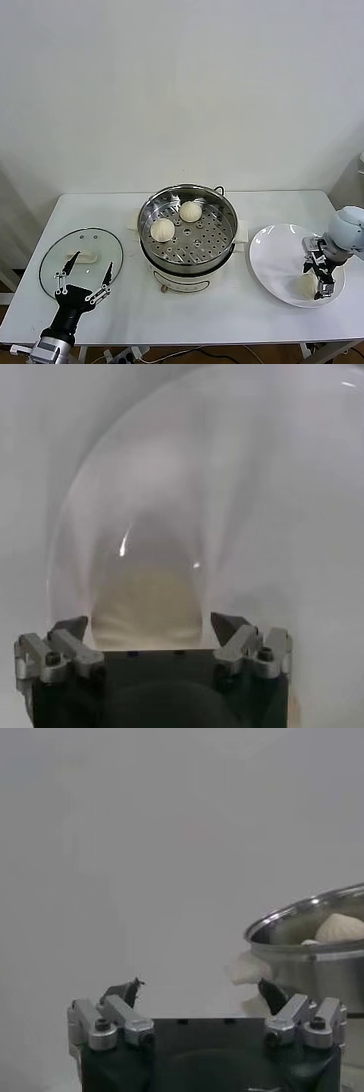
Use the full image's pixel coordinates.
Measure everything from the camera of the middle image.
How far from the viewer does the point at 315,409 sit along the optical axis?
24.4 centimetres

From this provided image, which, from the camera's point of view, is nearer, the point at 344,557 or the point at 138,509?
the point at 138,509

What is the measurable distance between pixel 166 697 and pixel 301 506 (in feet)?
0.612

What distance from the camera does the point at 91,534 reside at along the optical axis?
0.758 ft

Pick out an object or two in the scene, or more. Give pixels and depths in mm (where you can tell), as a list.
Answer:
- bun (149,601)
- plate (288,513): 261 mm

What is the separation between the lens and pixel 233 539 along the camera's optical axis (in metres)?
0.258

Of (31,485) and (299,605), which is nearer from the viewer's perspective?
(31,485)

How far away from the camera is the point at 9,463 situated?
0.235 meters

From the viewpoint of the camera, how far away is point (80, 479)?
21.8 cm

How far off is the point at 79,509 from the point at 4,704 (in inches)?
6.79

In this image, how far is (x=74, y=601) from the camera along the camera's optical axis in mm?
237

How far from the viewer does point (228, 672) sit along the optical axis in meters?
0.154

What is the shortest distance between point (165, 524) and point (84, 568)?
6.9cm

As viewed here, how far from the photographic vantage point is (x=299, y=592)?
0.878ft

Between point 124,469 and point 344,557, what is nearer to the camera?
point 124,469

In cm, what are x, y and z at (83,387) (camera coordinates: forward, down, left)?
(23.9, -11.9, 7.4)

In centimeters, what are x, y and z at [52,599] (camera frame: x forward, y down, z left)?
(21.9, 3.7, 9.2)

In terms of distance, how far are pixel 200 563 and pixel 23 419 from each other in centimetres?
17.4
